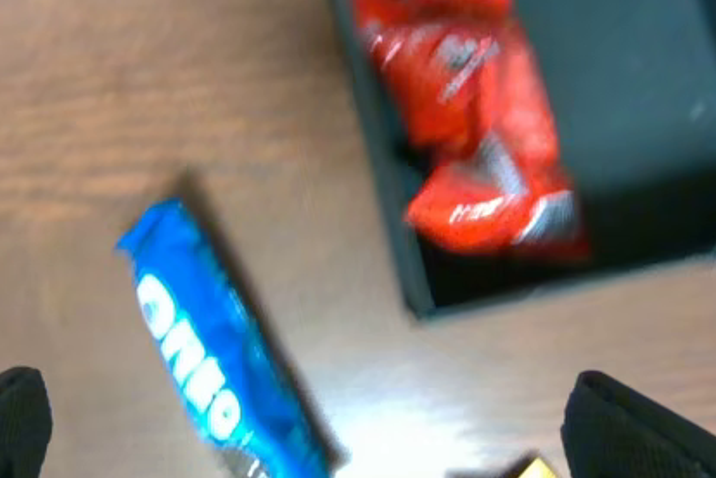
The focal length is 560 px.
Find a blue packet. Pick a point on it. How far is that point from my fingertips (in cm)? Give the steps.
Where the fingertips would meet: at (297, 400), depth: about 9.5 cm
Blue packet: at (237, 397), depth: about 26.9 cm
Forward = object depth - fingertip depth = 26.9 - 9.5 = 17.4 cm
Right of the fingertips: about -3.0 cm
Down from the fingertips: about 6.0 cm
Straight-line distance = sqrt(forward^2 + right^2 + down^2) = sqrt(17.4^2 + (-3.0)^2 + 6.0^2) = 18.6 cm
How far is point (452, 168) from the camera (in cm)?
25.8
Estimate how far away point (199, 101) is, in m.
0.331
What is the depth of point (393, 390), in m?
0.302
